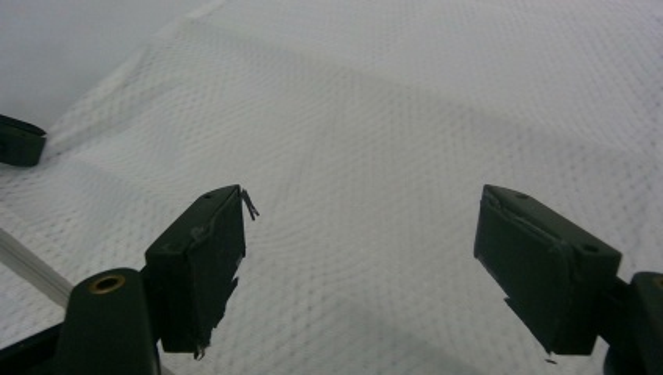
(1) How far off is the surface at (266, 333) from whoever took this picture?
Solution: Roughly 168 millimeters.
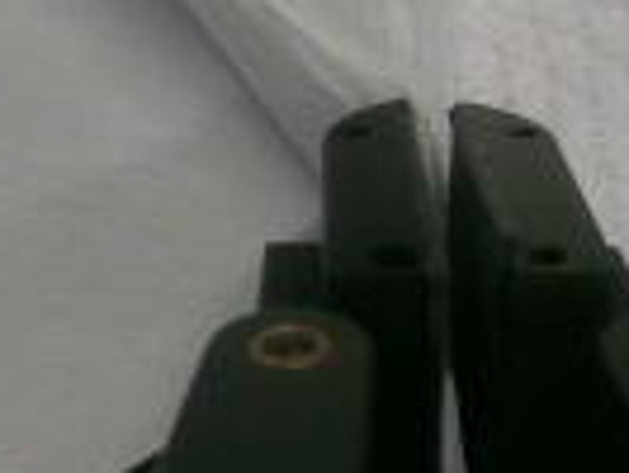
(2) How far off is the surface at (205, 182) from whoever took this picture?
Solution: Roughly 116 millimeters.
